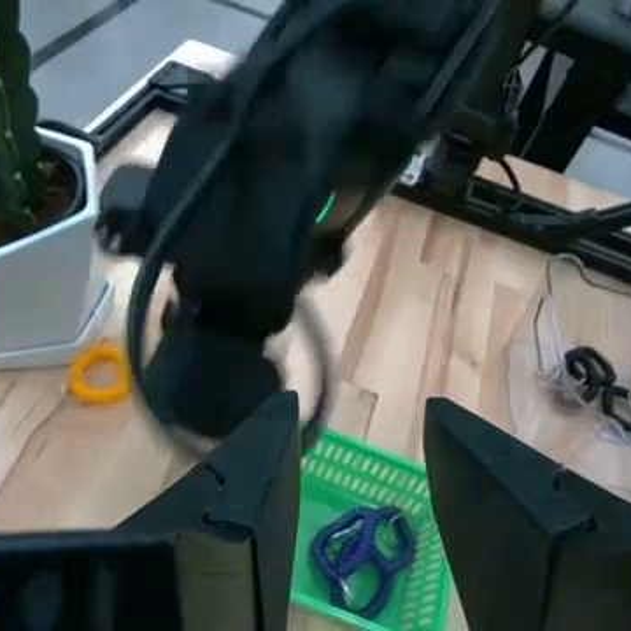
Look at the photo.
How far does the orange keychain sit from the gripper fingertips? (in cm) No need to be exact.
39 cm.
